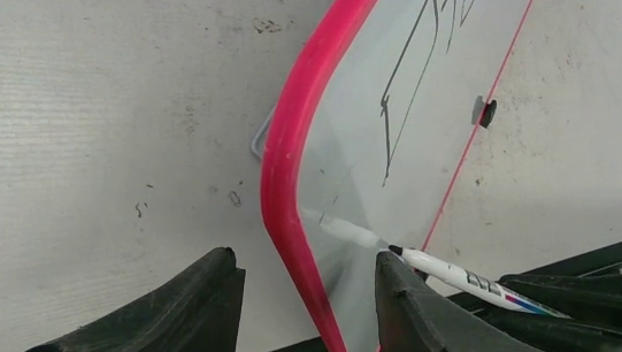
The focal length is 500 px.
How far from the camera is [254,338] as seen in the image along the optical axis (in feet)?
1.10

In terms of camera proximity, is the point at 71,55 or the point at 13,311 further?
the point at 71,55

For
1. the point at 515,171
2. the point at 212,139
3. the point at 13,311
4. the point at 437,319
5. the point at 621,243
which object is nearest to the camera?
the point at 437,319

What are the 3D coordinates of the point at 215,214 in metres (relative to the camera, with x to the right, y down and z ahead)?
(-0.062, 0.025, 0.326)

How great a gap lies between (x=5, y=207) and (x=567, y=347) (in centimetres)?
29.5

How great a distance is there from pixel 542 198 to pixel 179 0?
40.2cm

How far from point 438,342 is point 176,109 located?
269 mm

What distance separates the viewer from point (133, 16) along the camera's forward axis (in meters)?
0.30

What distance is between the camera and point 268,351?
1.117 feet

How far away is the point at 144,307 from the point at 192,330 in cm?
1.0

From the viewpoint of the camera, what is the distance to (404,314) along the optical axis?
0.09 metres

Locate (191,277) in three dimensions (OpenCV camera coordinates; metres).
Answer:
(-0.027, 0.023, 0.113)

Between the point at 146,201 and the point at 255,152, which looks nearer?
the point at 146,201

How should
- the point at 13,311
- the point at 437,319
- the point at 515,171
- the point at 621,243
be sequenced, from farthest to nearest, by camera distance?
the point at 621,243 > the point at 515,171 > the point at 13,311 > the point at 437,319

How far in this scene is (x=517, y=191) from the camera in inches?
19.43

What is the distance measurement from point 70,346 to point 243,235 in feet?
0.85

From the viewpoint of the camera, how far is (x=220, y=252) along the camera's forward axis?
0.451 ft

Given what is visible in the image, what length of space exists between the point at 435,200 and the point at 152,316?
35.5 cm

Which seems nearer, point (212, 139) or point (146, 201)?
point (146, 201)

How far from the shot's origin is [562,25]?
54.8 centimetres

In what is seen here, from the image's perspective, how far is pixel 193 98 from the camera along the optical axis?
1.056 ft

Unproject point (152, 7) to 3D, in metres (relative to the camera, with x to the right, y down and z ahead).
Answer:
(-0.097, -0.103, 0.311)

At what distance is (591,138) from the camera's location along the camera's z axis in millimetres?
571
